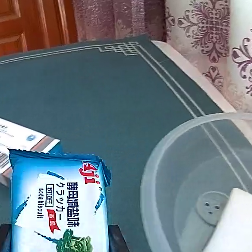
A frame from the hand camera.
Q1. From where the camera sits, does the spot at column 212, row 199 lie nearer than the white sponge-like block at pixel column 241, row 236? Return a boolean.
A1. false

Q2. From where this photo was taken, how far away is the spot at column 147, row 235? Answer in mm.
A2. 155 millimetres

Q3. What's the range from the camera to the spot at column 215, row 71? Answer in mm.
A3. 519 millimetres

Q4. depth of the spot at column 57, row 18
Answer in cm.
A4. 94.9 centimetres

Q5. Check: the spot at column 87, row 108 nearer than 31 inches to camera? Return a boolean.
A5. true

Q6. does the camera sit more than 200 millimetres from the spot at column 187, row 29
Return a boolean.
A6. true

